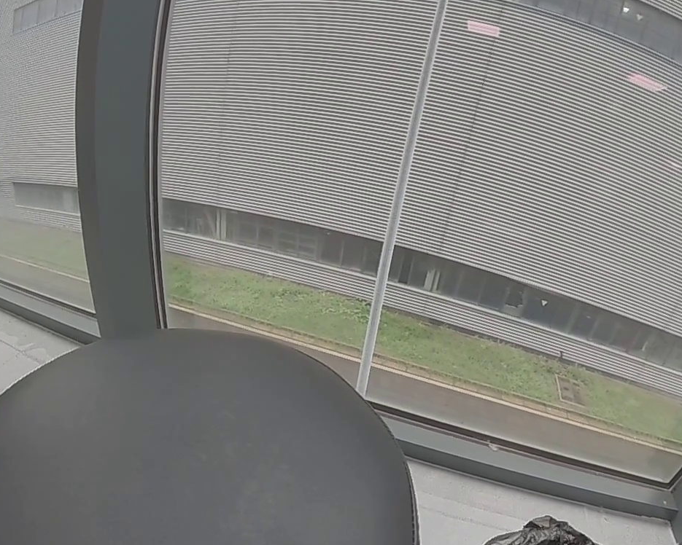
> What's the distance to the surface at (224, 284) from the camera position? Use millimeters. Roughly is fine.
863 mm
> How far from the camera would you say the surface at (624, 454) is? Use millimeters. Roughly is fine.
666 mm
> What's the 3D distance the surface at (294, 206) to the surface at (404, 228)? Use millimeters. Roughly is fine.
218 mm
> Is the surface at (404, 228) nearer to the camera than the surface at (168, 319), or the other way round?
the surface at (404, 228)
> What's the length of the vector from the surface at (107, 79) to the surface at (224, 284)? Use millimeters. Roughly is fine.
481 mm
